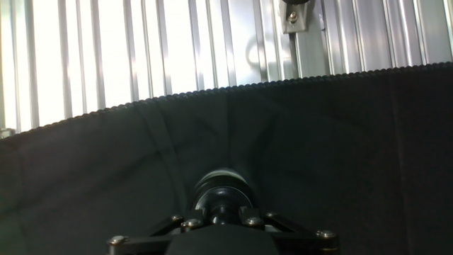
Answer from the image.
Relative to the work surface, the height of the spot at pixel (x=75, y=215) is 0.000 metres.
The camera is 0.382 metres above the work surface.
